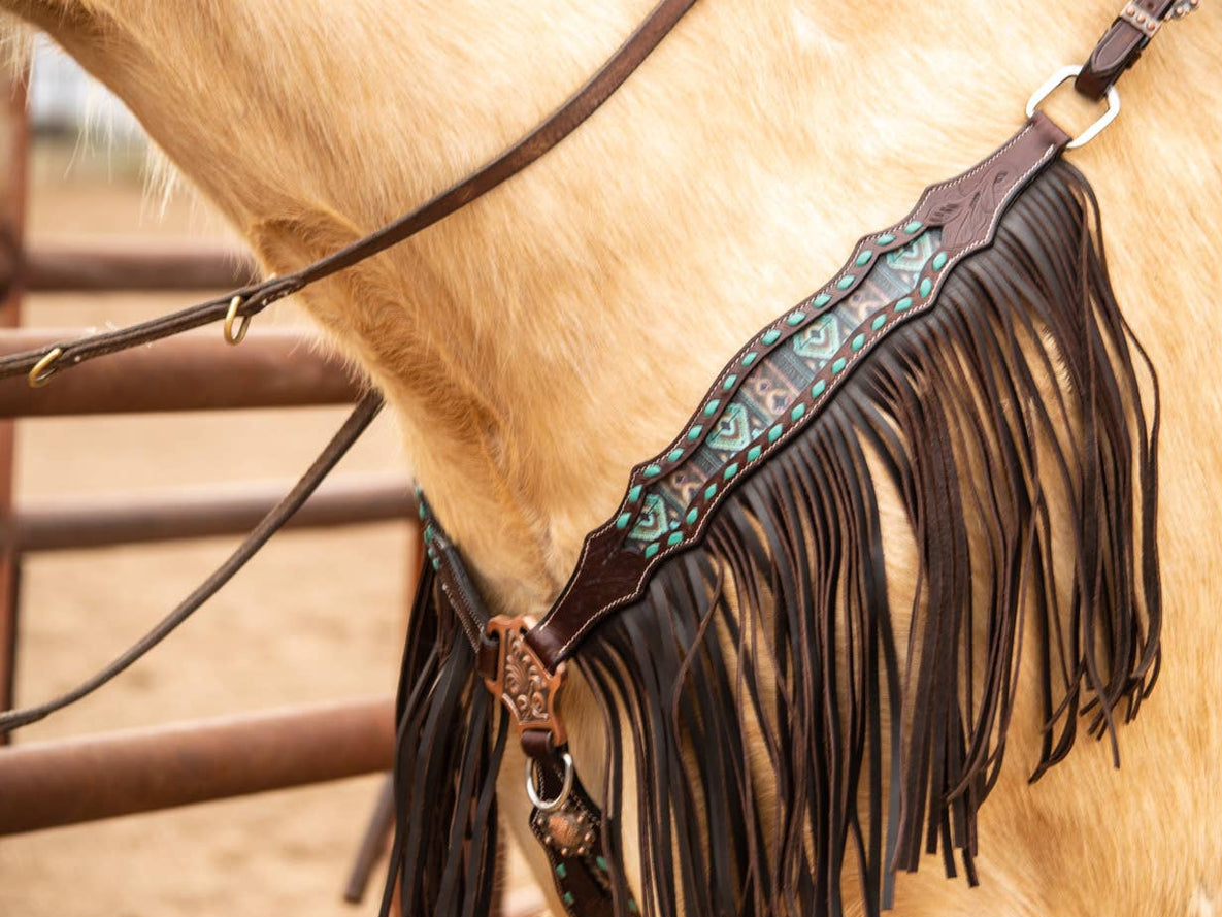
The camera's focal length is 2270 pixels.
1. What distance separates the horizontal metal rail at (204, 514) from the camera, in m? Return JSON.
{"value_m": 2.478}
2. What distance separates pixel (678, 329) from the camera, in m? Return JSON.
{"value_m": 1.260}
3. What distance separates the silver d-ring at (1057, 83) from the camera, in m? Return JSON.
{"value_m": 1.277}
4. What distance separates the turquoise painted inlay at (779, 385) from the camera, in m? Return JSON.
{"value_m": 1.237}
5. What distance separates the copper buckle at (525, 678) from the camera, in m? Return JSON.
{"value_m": 1.313}
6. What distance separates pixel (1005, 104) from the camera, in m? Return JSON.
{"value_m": 1.288}
